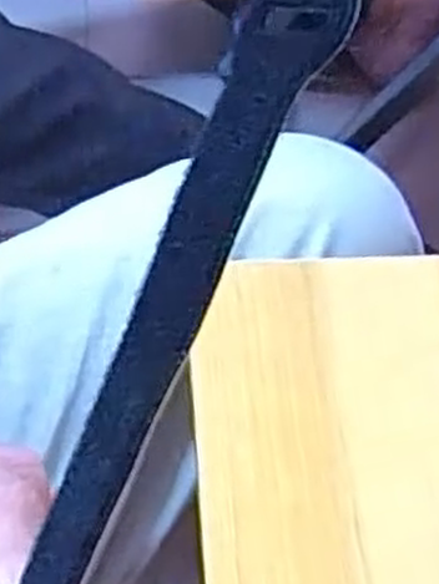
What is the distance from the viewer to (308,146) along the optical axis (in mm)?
462

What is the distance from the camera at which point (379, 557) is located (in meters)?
0.321

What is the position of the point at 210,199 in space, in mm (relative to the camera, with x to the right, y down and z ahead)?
(-2, -17, 180)

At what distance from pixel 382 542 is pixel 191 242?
7.00 inches

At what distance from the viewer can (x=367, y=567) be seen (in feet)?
1.045

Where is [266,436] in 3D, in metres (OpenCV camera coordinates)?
(0.016, 0.049, 0.339)

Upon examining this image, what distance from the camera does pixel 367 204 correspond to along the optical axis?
447mm

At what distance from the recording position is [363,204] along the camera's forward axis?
1.468ft

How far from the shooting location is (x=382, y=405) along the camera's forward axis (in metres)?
0.347

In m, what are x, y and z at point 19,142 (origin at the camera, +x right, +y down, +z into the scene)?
(-0.147, -0.110, 0.715)

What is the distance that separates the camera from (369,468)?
336 millimetres

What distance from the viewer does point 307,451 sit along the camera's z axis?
33.8 centimetres

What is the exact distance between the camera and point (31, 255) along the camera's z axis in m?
0.409
